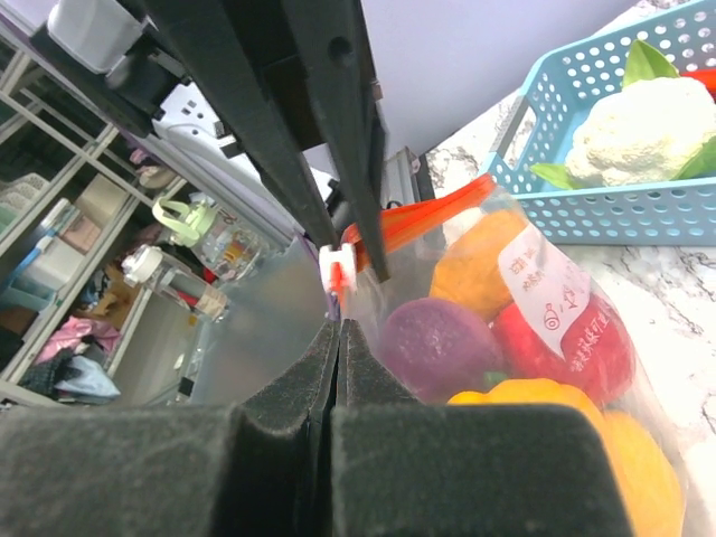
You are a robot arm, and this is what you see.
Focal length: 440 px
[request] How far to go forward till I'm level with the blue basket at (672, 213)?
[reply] 0.151 metres along the approach axis.
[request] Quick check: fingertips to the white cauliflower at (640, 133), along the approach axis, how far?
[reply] 0.216 metres more.
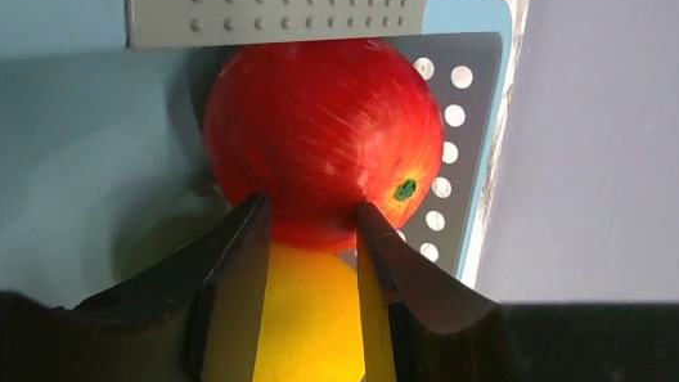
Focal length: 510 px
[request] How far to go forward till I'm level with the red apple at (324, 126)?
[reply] 0.012 metres along the approach axis.
